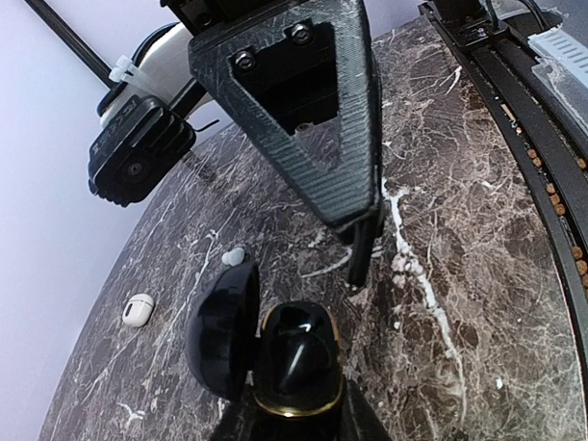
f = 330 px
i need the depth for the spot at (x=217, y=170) About 56.7 cm from the camera.
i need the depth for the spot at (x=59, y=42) About 64.8 cm from the camera.
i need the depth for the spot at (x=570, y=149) About 17.1 cm from the camera.
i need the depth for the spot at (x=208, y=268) About 36.3 cm from the camera.
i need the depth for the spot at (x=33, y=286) About 49.3 cm from the camera.
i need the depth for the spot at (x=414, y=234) About 21.7 cm from the camera.
